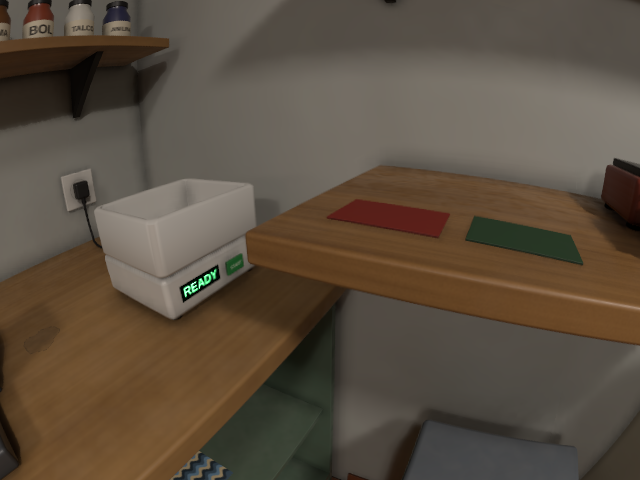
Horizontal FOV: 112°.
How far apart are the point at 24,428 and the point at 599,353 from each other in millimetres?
838

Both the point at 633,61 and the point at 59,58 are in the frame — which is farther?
the point at 59,58

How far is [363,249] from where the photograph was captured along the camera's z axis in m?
0.207

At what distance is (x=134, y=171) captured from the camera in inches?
30.29

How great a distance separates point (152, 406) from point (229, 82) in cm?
57.1

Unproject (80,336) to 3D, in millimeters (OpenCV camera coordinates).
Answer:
(-328, 132, 354)

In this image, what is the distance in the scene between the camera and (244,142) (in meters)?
0.616

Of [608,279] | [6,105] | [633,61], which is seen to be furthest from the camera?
[6,105]

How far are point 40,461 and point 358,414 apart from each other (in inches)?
28.02

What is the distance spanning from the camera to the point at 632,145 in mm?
305

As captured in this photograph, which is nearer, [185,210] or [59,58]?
[185,210]

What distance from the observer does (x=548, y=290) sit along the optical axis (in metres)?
0.152

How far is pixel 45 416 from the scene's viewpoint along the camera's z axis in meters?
0.224

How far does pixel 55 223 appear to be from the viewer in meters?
0.587

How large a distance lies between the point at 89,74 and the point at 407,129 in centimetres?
62.9

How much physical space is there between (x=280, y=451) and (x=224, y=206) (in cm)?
54.3

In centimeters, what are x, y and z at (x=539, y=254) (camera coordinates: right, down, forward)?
(15.0, 1.0, 19.0)

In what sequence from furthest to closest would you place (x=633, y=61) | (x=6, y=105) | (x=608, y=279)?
(x=6, y=105), (x=633, y=61), (x=608, y=279)

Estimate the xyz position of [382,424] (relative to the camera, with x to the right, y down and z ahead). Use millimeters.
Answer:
(155, 459, 720)

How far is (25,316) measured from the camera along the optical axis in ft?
1.231

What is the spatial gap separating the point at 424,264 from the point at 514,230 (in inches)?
4.15

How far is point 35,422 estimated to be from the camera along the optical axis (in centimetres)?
21.3

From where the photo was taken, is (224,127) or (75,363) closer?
(75,363)
